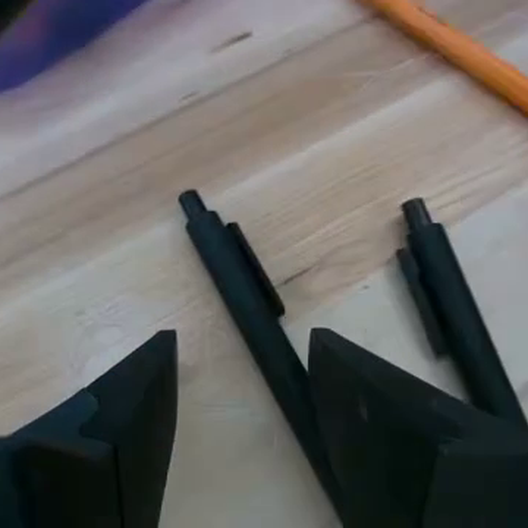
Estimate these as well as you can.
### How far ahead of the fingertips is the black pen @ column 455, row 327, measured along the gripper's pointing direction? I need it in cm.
1.4 cm from the fingertips.

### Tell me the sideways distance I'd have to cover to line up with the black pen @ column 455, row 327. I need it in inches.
Best guess: 2.2 in right.

